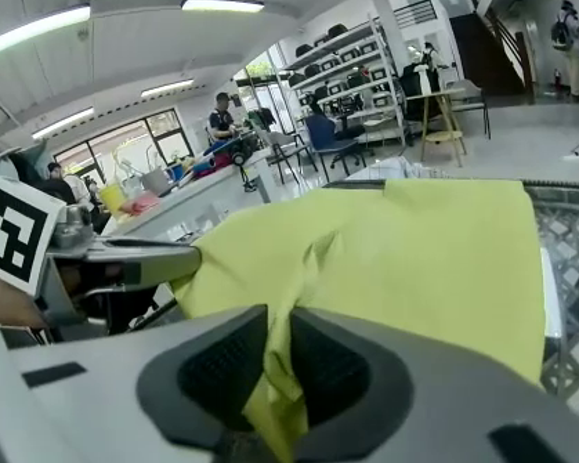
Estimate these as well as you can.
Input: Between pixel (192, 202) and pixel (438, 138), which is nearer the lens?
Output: pixel (192, 202)
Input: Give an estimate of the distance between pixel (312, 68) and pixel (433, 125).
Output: approx. 2.12 metres
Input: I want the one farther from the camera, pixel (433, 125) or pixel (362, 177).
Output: pixel (433, 125)
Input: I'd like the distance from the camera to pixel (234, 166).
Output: approx. 0.62 metres
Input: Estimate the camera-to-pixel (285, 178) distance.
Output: approx. 3.19 metres
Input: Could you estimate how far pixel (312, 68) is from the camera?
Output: approx. 2.85 metres
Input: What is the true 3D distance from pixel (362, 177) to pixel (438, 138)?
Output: approx. 1.40 metres
